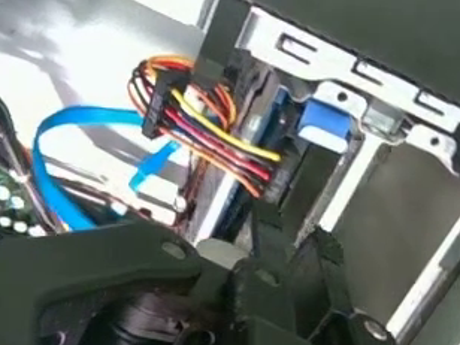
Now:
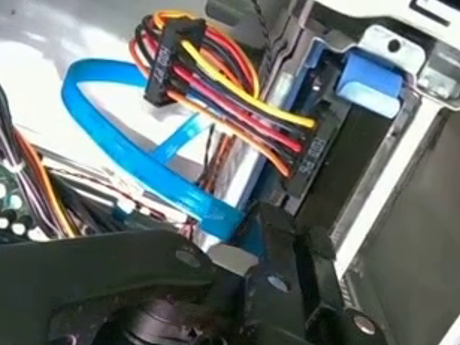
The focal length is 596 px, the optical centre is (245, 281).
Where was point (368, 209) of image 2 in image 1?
[324, 222]
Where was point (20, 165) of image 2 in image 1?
[26, 175]
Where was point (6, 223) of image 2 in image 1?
[9, 221]
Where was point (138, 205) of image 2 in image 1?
[130, 207]
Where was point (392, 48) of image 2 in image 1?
[340, 98]
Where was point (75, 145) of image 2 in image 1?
[69, 150]
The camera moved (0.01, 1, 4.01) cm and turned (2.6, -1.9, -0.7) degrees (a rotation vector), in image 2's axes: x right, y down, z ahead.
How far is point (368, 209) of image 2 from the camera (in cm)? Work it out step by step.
In image 1: (324, 222)
Lens distortion: small
Corrected for the turn = (324, 222) rotated by (-2.6, 1.9, 0.7) degrees = (344, 250)
Parallax in y = 250 - 209 = 41 px
Pixels from centre = 250 - 281 = -31 px
Depth = (focal length · move down - pixels from centre · move ahead) / parallax = (596 · 1 - (-31) · 4.01) / 41 = (596 - (-124.31)) / 41 = 720.31 / 41 = 17.6 cm
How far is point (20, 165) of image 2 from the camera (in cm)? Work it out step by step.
In image 1: (26, 175)
Lens distortion: small
Corrected for the turn = (26, 175) rotated by (-2.6, 1.9, 0.7) degrees = (51, 201)
Parallax in y = 201 - 165 = 36 px
Pixels from centre = 201 - 281 = -80 px
Depth = (focal length · move down - pixels from centre · move ahead) / parallax = (596 · 1 - (-80) · 4.01) / 36 = (596 - (-320.8)) / 36 = 916.8 / 36 = 25.5 cm
